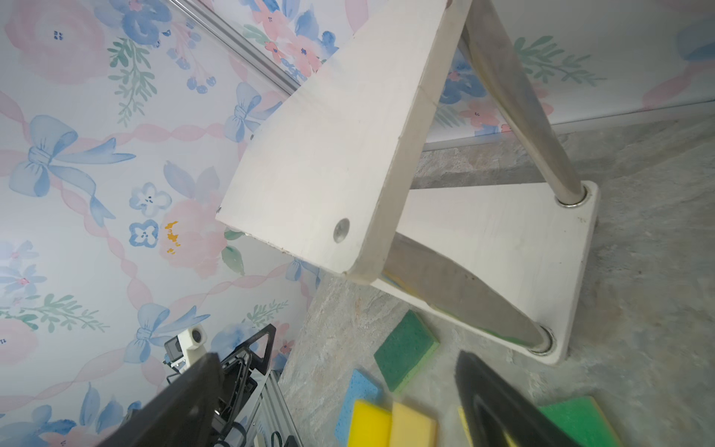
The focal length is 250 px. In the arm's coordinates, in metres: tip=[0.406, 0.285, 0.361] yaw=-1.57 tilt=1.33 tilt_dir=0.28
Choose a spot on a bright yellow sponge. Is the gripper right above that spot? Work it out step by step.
Bright yellow sponge: at (371, 424)
Going straight down, the gripper lands at: (577, 428)
Offset right in the image ≈ -0.276 m
Offset up in the image ≈ 0.021 m
Image right, in the arm's axes = (cos(yaw), sin(yaw)) = (cos(-1.57), sin(-1.57)) = (0.001, -1.000)
Image up, in the arm's axes = (-sin(yaw), cos(yaw)) = (1.000, 0.001)
Move = offset right * image right + offset up * image up = -0.276 * (0.001, -1.000) + 0.021 * (1.000, 0.001) = (0.021, 0.276) m
New position = tip + move = (0.406, 0.285) + (0.021, 0.276) = (0.427, 0.561) m
Distance to move = sqrt(0.021^2 + 0.276^2) = 0.277 m
Lined up (within 0.02 m)? 0.277 >= 0.02, so no
